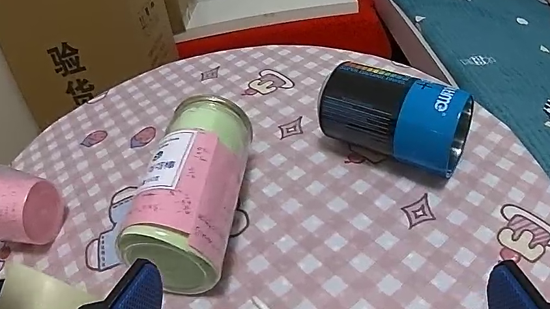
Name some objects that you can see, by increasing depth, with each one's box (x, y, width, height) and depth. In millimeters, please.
- pink and green can: [117, 96, 135, 199], 216 mm
- black and blue can: [319, 62, 155, 116], 273 mm

